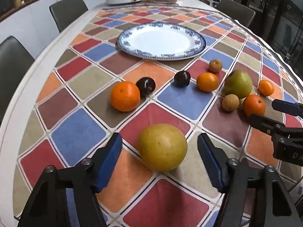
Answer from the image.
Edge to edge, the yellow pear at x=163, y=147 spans five centimetres.
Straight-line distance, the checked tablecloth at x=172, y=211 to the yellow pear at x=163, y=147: eight centimetres.
